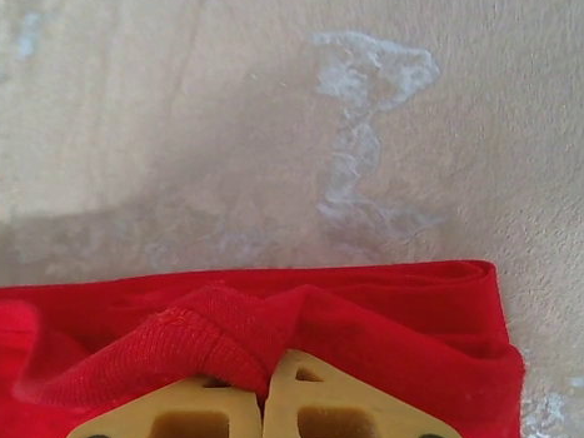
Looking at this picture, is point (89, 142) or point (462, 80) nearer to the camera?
point (462, 80)

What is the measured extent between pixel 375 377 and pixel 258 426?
47 millimetres

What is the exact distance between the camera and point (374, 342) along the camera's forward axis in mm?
109

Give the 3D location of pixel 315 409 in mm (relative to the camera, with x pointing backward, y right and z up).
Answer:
(-73, 3, -28)

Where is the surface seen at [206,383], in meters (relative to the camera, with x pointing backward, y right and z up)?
(-0.079, -0.014, -0.026)

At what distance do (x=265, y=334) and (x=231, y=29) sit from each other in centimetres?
8.9

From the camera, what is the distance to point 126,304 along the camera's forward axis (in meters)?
0.142

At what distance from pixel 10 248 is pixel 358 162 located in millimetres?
124

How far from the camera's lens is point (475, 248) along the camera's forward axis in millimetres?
124

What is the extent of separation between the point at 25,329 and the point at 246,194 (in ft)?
0.255

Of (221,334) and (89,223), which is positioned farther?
(89,223)

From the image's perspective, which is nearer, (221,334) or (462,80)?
(221,334)

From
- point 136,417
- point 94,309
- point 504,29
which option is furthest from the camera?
point 94,309

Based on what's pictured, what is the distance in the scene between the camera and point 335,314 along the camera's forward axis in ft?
0.359

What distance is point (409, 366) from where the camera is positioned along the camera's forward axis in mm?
108

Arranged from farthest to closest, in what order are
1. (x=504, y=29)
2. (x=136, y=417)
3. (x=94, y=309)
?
(x=94, y=309)
(x=504, y=29)
(x=136, y=417)

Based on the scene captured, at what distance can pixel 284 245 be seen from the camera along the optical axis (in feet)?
0.454

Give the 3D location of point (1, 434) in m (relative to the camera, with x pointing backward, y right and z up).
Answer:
(-0.156, -0.094, -0.070)

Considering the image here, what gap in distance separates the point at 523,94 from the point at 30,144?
148 millimetres

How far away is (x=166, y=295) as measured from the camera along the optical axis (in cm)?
14.1

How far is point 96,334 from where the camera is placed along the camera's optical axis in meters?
0.141

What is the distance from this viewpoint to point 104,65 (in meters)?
0.148

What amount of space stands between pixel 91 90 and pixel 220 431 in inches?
4.62
